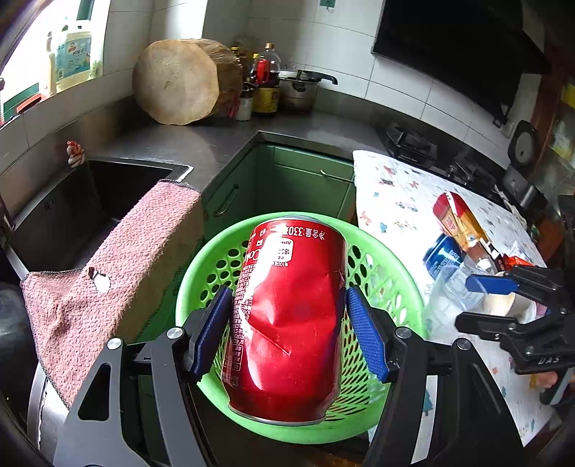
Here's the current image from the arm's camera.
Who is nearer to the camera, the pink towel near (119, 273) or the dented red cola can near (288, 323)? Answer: the dented red cola can
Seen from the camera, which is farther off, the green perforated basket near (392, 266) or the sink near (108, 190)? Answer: the sink
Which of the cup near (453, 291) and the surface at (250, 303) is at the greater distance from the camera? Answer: the cup near (453, 291)
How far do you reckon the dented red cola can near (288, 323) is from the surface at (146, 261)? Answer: 22.5 cm
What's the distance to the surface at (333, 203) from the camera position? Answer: 75.0 cm
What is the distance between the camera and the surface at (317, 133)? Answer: 68.1 cm
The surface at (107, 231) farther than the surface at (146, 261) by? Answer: 23.7 cm
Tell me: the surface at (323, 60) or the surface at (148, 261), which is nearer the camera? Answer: the surface at (148, 261)
